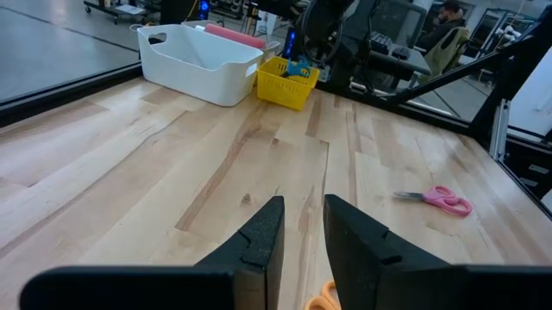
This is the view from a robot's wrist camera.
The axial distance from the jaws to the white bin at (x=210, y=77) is 14.8 inches.
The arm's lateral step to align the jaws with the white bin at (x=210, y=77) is 4.9 inches to the left.
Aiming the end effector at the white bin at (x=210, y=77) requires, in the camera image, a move up.
